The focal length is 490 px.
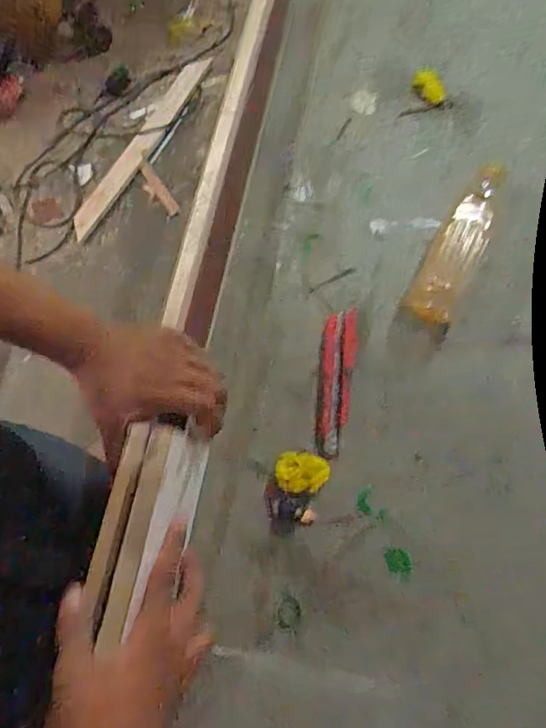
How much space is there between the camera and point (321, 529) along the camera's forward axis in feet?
1.48

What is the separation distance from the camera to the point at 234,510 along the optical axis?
1.447ft

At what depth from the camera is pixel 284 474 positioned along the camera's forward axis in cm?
45.2

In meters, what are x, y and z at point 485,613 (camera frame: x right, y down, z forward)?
(0.193, 0.227, 0.438)

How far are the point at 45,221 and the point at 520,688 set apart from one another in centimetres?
161.3

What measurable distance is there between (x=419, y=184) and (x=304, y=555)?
0.44 metres

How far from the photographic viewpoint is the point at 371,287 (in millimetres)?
526

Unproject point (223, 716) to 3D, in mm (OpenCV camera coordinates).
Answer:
(-42, 296, 403)

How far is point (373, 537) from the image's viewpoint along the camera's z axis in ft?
1.48

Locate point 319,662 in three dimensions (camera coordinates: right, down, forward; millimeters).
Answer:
(40, 260, 419)

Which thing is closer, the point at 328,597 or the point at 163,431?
the point at 163,431

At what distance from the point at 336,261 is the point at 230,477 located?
261 millimetres

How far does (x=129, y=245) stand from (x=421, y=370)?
1.34 metres

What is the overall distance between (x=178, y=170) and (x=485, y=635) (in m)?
1.61

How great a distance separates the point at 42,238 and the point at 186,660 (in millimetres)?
1493

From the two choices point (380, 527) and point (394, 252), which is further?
point (394, 252)

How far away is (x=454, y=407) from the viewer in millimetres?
498

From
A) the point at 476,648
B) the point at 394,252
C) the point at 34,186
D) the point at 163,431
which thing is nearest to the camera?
the point at 163,431

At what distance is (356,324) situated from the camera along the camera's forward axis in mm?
510

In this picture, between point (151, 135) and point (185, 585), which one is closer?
point (185, 585)

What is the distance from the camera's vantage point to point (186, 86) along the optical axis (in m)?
1.73

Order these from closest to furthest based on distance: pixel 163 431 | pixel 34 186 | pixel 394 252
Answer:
pixel 163 431
pixel 394 252
pixel 34 186

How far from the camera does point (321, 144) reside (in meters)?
0.59
